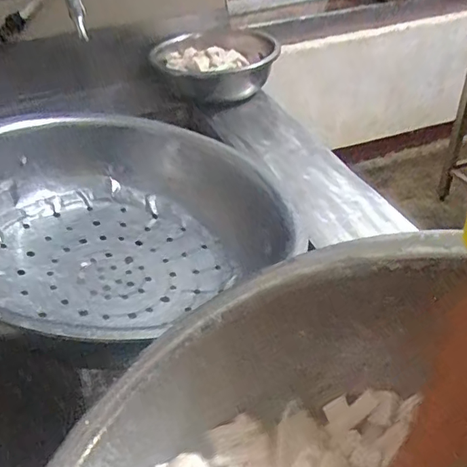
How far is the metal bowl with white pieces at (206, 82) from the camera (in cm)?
140.6
